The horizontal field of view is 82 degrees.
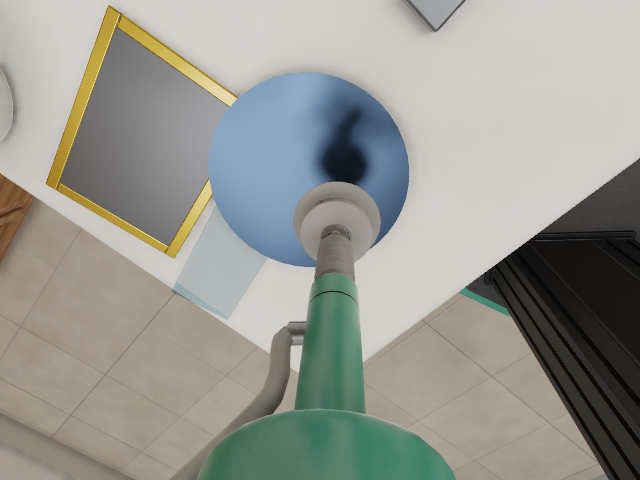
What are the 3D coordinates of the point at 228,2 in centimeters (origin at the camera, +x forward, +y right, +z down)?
(20.4, -5.0, -13.1)

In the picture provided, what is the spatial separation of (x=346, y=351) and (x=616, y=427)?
0.533 meters

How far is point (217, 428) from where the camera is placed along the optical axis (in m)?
1.582

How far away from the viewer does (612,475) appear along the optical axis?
1.500 ft

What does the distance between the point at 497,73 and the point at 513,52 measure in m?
0.012

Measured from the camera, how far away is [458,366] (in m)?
1.327

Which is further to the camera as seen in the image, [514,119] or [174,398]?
[174,398]

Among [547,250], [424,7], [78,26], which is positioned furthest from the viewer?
[547,250]

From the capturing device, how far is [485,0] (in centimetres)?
19.5

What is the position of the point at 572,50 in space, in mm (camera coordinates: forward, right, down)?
(203, 139, -104)

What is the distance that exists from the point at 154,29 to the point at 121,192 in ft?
0.354

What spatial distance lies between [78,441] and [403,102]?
2.126m

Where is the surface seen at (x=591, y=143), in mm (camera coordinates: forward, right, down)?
(225, 165, -59)

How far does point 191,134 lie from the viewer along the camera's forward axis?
236mm

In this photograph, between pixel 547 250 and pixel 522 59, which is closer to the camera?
pixel 522 59

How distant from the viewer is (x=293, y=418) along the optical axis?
0.205ft

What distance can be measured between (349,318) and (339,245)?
0.048 m

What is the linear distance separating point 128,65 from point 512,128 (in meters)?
0.233

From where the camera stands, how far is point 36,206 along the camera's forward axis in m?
1.140

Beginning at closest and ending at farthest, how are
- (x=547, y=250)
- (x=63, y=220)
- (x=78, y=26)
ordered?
(x=78, y=26) < (x=547, y=250) < (x=63, y=220)

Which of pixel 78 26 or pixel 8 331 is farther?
pixel 8 331

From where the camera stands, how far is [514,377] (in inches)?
52.48

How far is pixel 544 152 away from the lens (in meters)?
0.229
